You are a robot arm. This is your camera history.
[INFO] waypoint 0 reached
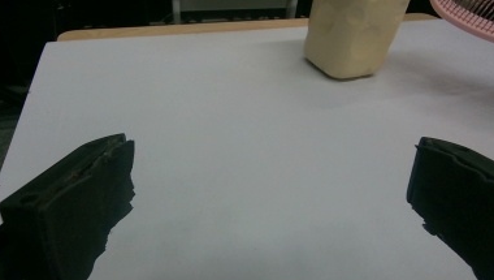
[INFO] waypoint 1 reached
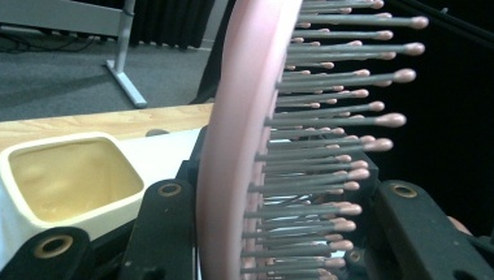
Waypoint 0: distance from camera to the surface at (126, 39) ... 38.6 centimetres.
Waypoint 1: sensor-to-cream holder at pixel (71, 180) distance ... 24.7 centimetres.
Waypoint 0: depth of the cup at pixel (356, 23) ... 29.5 centimetres.
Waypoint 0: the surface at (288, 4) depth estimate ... 177.2 centimetres.
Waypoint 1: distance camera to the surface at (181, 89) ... 191.6 centimetres.
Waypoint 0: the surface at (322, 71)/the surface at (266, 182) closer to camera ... The surface at (266, 182).
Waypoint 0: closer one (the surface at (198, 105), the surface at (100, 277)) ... The surface at (100, 277).
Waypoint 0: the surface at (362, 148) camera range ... 25.2 centimetres.
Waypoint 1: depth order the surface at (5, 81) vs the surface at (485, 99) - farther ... The surface at (5, 81).
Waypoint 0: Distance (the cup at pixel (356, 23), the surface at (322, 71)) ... 7.1 centimetres.
